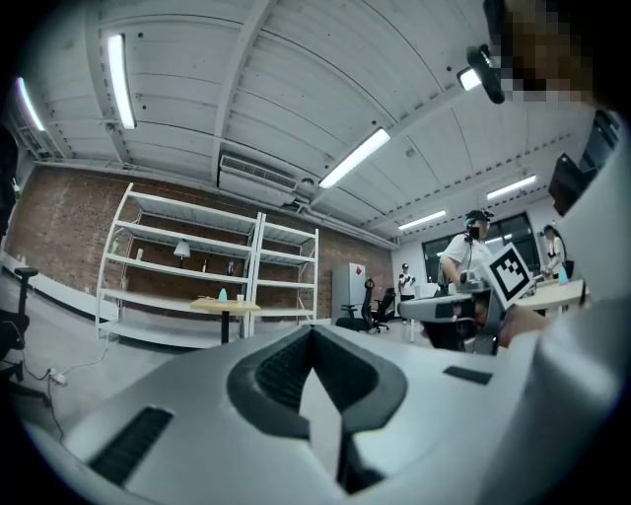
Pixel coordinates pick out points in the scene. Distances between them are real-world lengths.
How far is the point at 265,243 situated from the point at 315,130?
1991 mm

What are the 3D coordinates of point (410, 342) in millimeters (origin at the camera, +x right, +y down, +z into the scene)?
(1636, 1583, 2083)

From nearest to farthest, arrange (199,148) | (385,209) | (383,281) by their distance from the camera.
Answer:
(199,148), (385,209), (383,281)

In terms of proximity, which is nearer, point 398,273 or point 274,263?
point 274,263

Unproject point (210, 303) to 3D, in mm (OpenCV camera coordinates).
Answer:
(-973, 478, 1163)

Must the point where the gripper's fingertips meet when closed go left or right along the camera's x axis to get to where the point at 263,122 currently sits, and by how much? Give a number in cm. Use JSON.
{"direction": "left", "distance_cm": 67.7}

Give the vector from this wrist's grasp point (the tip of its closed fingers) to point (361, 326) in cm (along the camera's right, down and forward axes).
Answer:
(71.5, 115.6, 206.7)

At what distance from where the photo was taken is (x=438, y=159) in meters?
1.79

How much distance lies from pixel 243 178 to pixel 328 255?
2.38m

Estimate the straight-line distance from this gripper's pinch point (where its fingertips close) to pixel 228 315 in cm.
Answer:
159.6

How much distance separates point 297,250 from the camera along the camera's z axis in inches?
118.54

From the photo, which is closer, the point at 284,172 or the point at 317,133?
the point at 317,133

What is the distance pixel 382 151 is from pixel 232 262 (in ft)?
8.42

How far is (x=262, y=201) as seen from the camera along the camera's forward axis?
268.5 centimetres

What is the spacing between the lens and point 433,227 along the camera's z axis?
407.8 centimetres

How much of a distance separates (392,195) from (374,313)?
2579mm

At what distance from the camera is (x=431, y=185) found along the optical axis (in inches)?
94.25

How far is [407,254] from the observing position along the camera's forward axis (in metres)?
4.75

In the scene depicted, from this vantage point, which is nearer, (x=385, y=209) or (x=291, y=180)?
(x=291, y=180)

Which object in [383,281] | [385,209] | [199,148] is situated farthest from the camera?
[383,281]

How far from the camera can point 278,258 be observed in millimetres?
2399

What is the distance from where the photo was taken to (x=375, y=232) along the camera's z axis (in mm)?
4716

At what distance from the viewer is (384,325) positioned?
3253mm

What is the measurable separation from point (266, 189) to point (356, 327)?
2.70 meters

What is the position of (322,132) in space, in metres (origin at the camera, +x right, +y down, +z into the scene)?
(0.090, -1.581, 1.665)

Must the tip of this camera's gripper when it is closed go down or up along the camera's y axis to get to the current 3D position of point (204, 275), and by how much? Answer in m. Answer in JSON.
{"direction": "down", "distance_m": 0.225}

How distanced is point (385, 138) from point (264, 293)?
282.9 cm
